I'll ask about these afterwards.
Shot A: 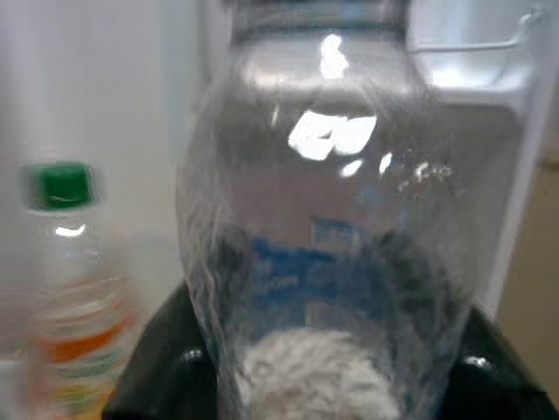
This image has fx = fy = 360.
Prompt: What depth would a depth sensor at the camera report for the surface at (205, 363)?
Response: 64 millimetres.

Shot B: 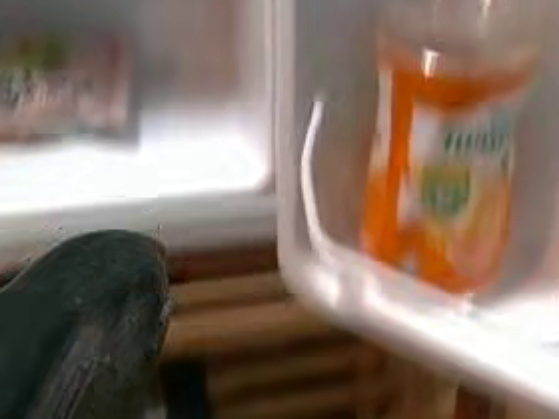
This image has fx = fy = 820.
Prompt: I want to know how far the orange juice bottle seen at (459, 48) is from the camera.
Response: 246 millimetres.

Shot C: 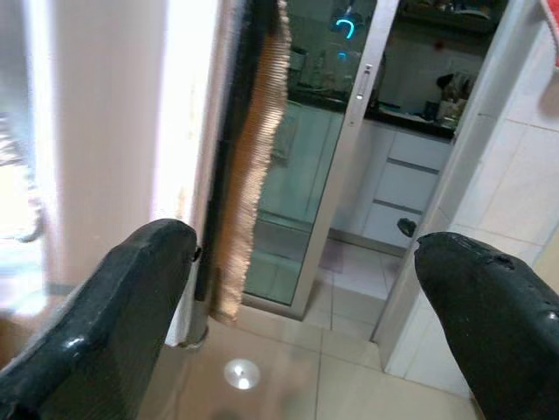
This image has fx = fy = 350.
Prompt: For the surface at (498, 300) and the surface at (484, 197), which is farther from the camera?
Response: The surface at (484, 197).

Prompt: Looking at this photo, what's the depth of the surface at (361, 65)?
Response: 958 millimetres.

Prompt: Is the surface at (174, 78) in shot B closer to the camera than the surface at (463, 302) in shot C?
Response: No.

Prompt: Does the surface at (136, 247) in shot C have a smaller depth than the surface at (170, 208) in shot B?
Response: Yes.

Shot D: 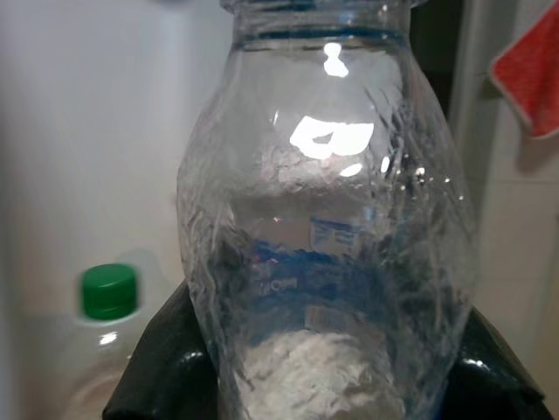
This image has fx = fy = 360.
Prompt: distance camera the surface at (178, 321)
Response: 67 millimetres.

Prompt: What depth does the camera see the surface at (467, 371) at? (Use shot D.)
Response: 65 millimetres.

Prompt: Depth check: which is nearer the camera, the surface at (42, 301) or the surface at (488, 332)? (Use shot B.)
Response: The surface at (42, 301).

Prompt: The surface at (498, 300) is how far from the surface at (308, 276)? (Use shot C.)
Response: 1158 millimetres.

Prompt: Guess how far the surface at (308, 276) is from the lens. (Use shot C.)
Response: 1205 millimetres.

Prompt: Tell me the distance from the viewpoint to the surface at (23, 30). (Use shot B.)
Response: 573 millimetres.

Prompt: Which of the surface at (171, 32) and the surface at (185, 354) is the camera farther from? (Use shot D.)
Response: The surface at (171, 32).

